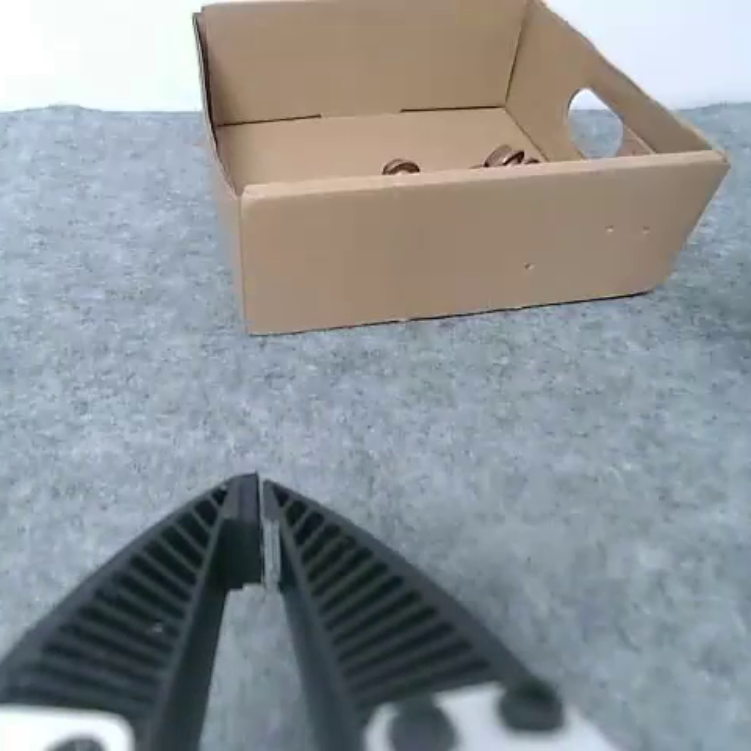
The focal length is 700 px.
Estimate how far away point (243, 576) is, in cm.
12.0
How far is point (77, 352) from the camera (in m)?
0.28
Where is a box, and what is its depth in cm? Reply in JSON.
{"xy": [432, 251], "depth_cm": 27.4}
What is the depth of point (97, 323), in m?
0.29
